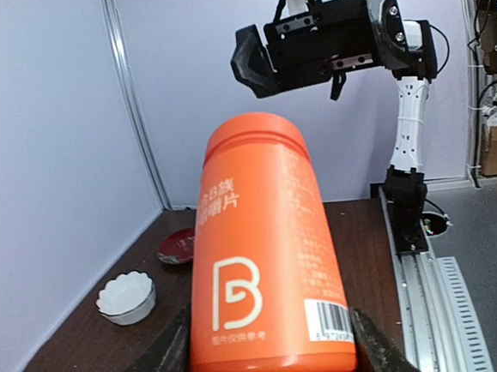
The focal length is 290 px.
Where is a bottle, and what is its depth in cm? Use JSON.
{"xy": [270, 307], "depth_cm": 6.7}
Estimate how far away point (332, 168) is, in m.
0.820
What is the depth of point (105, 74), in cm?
76.5
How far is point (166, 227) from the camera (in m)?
0.842
